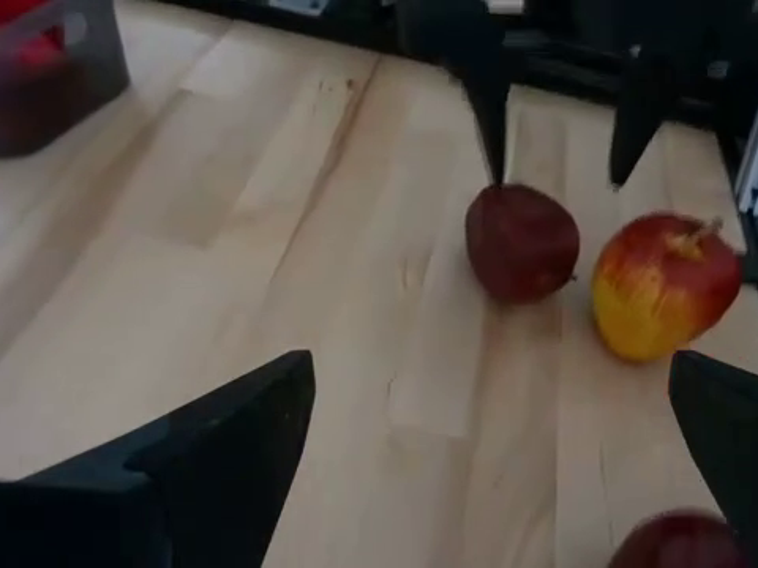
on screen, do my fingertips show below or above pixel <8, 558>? Above.
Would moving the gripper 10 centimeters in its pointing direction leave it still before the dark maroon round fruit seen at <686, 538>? No.
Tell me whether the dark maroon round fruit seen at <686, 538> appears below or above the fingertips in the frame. Below.
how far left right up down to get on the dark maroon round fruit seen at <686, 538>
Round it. Right: 8 centimeters, then down: 10 centimeters.
